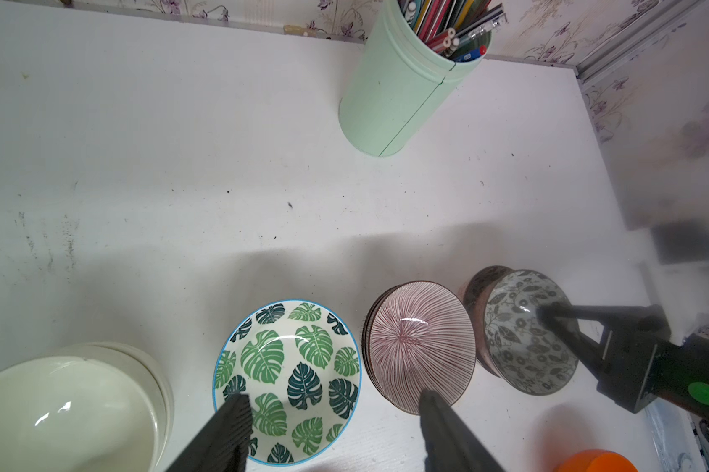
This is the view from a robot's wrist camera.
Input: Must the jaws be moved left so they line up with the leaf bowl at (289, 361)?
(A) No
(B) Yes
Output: B
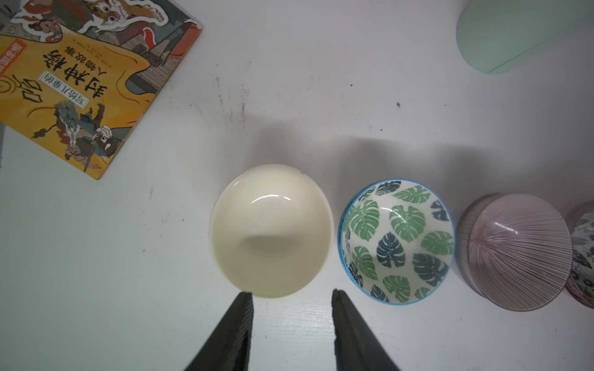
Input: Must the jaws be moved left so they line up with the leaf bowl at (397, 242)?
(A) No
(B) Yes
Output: A
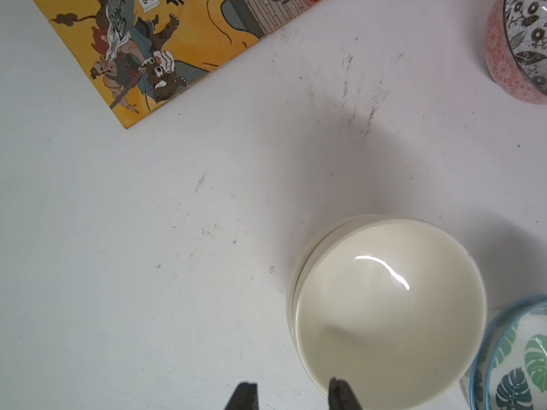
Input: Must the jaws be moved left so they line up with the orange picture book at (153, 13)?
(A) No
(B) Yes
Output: B
